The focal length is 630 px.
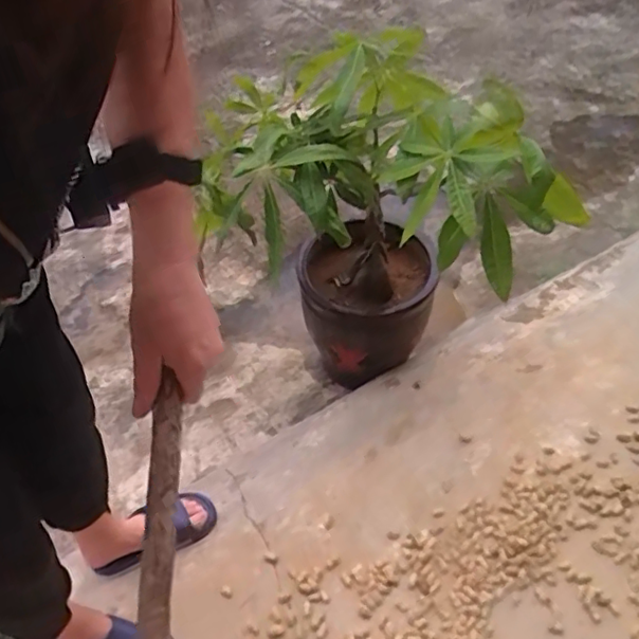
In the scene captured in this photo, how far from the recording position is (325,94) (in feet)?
3.914

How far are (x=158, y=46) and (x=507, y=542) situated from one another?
111.9cm

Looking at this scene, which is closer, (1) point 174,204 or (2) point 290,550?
(1) point 174,204

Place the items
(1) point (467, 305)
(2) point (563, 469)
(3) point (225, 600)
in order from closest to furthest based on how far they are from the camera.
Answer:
1. (3) point (225, 600)
2. (2) point (563, 469)
3. (1) point (467, 305)

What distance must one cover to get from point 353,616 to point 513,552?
0.338 meters

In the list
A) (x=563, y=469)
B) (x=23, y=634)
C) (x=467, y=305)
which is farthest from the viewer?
(x=467, y=305)

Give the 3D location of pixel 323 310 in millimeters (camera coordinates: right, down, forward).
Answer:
(8, -20, 1417)

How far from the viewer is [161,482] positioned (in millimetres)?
507

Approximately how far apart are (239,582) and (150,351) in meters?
0.843

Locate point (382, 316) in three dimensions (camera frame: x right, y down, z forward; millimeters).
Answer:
(154, -6, 1533)

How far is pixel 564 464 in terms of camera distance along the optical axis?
1.363 meters

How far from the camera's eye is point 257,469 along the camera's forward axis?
1372 millimetres

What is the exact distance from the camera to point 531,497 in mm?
1294

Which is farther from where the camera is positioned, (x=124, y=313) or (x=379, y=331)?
(x=124, y=313)

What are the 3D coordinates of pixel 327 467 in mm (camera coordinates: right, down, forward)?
(17, 320, 1361)

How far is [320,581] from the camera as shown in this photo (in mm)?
1202

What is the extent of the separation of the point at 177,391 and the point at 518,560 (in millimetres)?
968

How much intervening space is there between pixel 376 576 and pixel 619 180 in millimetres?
1551

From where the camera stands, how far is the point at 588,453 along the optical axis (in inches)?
53.49

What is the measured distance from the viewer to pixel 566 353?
152.7 centimetres

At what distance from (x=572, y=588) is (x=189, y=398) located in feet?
3.220

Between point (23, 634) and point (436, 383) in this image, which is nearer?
point (23, 634)

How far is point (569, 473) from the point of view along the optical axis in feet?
4.440
